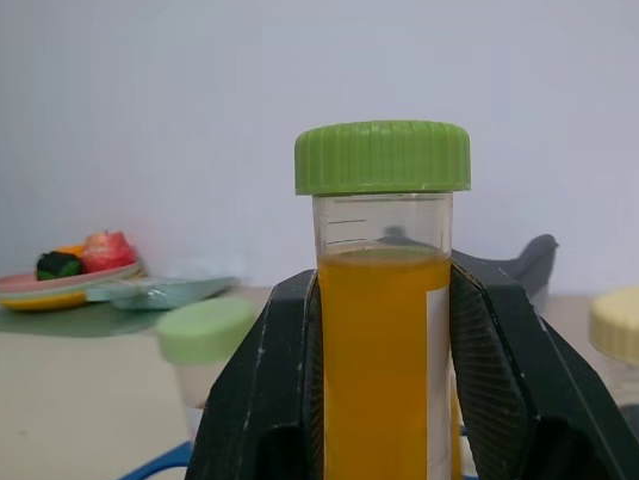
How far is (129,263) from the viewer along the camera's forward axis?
752 millimetres

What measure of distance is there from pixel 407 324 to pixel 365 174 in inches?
1.08

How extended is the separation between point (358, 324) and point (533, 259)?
1.194 ft

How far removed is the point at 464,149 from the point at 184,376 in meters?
0.123

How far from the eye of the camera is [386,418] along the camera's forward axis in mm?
86

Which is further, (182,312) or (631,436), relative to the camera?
(182,312)

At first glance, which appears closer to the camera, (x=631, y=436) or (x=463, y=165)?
(x=631, y=436)

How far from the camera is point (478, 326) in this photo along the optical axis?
0.075 m

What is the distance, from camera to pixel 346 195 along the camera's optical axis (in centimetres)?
8.3

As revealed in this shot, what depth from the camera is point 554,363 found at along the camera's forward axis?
2.39 inches

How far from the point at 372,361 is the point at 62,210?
0.869 m

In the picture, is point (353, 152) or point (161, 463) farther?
point (161, 463)

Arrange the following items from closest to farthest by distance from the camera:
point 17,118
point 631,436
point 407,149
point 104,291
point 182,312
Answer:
point 631,436 → point 407,149 → point 182,312 → point 104,291 → point 17,118

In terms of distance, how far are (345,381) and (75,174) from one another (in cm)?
83.4

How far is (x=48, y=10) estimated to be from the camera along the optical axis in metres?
0.785

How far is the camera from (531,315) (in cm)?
6.9

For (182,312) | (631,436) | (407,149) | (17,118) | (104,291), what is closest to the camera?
(631,436)

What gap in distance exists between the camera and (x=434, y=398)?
0.288ft

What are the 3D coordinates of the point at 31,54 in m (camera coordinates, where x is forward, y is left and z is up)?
(0.802, 0.480, 0.309)

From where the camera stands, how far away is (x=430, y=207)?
8.4 centimetres

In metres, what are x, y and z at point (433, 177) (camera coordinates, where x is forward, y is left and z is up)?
(0.081, -0.020, 0.011)

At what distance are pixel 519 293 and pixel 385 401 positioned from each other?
3.1cm

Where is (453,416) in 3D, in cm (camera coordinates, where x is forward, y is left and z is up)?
(9.8, -2.8, -3.7)
